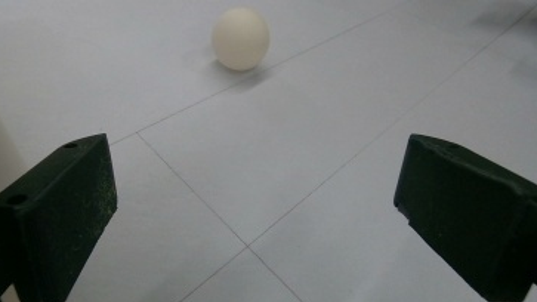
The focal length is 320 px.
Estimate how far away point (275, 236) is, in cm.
14.8
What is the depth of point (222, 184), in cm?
16.4
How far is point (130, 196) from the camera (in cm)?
15.4
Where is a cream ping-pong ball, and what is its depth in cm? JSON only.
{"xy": [240, 36], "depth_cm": 20.4}
